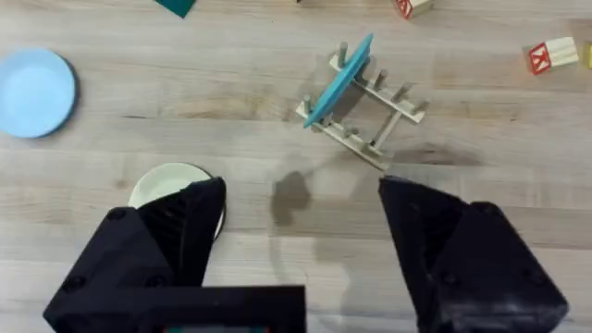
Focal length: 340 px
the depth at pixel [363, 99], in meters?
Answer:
0.407m
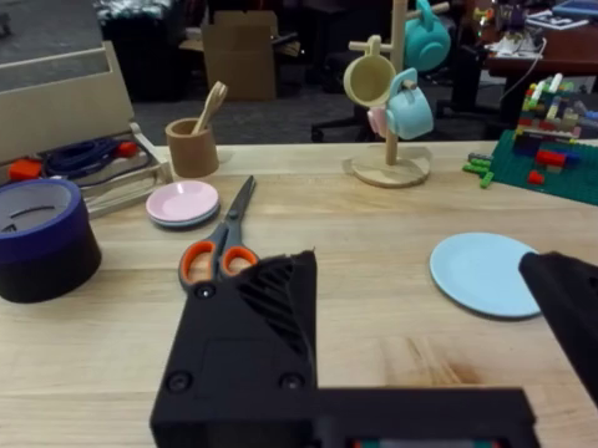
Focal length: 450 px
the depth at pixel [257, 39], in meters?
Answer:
2.955m
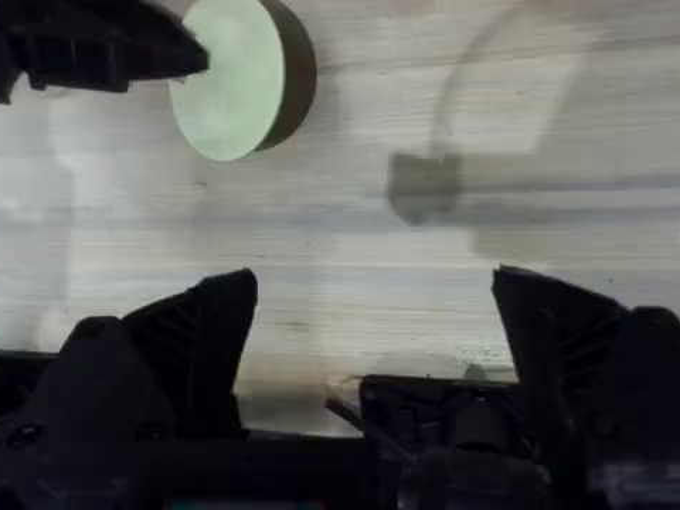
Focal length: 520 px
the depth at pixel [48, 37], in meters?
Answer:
0.310m
